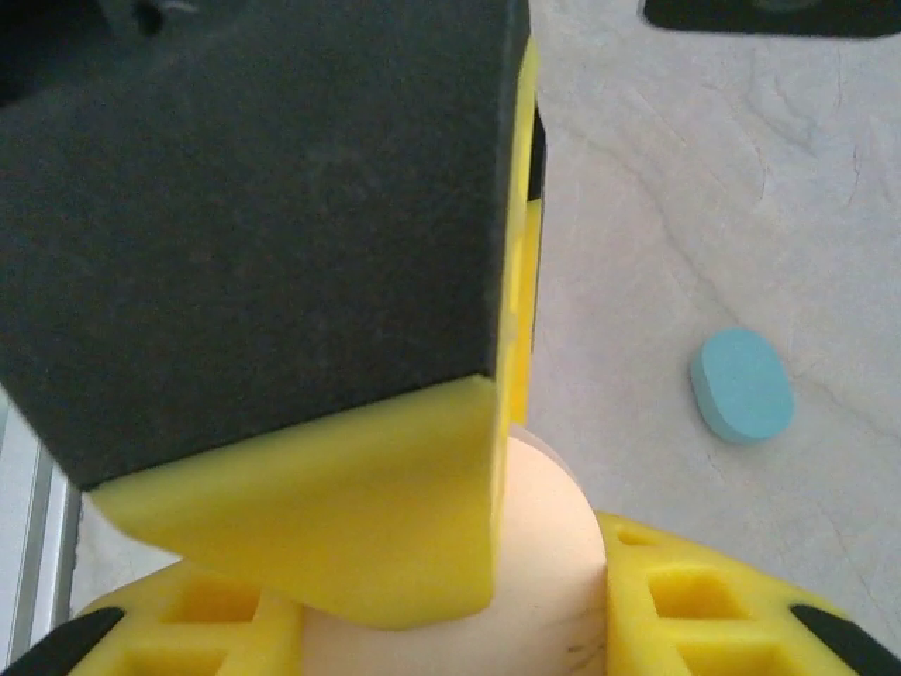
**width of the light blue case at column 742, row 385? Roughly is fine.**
I'd put it at 5 centimeters.

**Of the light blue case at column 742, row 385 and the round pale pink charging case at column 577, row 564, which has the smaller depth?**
the round pale pink charging case

